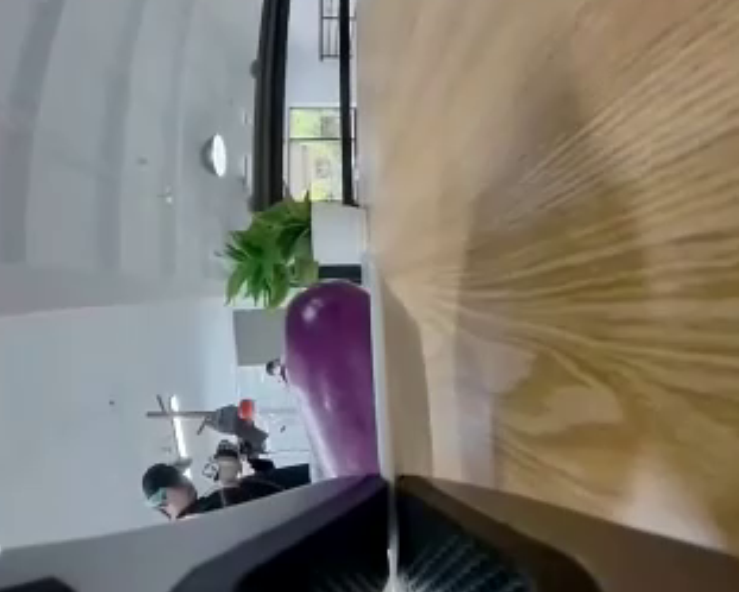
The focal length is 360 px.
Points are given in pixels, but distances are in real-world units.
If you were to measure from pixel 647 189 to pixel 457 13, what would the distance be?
157mm

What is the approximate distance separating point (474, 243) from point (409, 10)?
0.230 m

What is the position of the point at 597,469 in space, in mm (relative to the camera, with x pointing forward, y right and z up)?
(75, 57, -44)

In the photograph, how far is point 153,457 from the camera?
13.677ft

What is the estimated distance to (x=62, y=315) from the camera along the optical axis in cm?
284.0

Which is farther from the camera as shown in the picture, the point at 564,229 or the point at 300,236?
the point at 300,236

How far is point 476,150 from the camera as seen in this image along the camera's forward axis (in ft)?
0.490

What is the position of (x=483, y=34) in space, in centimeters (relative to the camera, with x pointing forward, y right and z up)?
(12.9, 4.7, 11.1)

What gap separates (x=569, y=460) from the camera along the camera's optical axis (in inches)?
3.44

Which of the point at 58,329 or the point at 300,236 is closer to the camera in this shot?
the point at 300,236

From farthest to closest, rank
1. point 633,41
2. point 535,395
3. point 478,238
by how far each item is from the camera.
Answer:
1. point 478,238
2. point 535,395
3. point 633,41

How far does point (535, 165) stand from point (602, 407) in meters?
0.074

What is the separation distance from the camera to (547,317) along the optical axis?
3.97 inches

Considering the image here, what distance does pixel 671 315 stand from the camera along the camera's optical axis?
0.056 meters

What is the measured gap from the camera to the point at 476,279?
0.513 ft

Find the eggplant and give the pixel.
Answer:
(331, 379)

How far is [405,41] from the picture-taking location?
0.277 m
